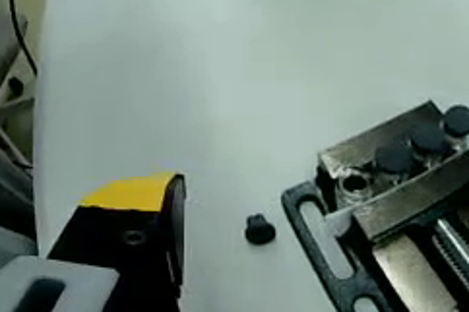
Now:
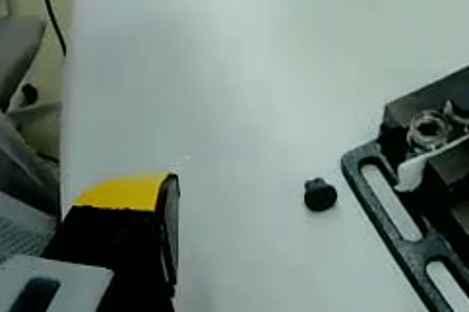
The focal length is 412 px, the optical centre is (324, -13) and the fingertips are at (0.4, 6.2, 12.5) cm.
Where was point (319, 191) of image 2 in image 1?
[259, 227]
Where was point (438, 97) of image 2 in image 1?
[369, 149]
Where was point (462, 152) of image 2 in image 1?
[387, 205]
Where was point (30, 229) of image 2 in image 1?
[9, 251]
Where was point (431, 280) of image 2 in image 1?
out of view
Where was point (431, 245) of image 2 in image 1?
[359, 283]
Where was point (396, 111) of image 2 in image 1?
[328, 160]
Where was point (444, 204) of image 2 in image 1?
[369, 250]
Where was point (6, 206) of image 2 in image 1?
out of view
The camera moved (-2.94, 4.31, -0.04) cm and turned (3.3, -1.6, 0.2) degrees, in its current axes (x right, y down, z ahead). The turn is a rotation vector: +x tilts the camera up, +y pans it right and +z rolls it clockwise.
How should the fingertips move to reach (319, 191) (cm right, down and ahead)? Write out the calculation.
In image 1: (259, 227)
Lens distortion: too large to triangulate
Estimated depth ≈ 20.5 cm
Right of the camera ≈ -0.3 cm
Down from the camera ≈ 11.1 cm
Offset = (right, down, depth) − fingertips = (-0.3, 11.1, 20.5) − (0.4, 6.2, 12.5) = (-0.7, 4.9, 8.0) cm
Is that point where the fingertips would close? no
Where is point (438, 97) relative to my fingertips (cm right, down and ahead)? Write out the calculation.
In image 1: (369, 149)
Lens distortion: significant, but it mostly cancels in the depth
Corrected for the turn = (369, 149) rotated by (-3.3, 1.6, -0.2) degrees = (383, 178)
Shift in y = 178 − 97 = 81 px
Pixels from centre = 178 − (-13) = 191 px
Depth = (focal length × move down − pixels from centre × move ahead) ÷ shift = (412 × 4.31 − 191 × (-0.04)) ÷ 81 = (1775.72 − (-7.64)) ÷ 81 = 1783.36 ÷ 81 = 22.0 cm
Right of the camera ≈ 6.5 cm
Down from the camera ≈ 6.2 cm
Offset = (right, down, depth) − fingertips = (6.5, 6.2, 22.0) − (0.4, 6.2, 12.5) = (6.1, 0.0, 9.5) cm
Is that point where the fingertips would close? no
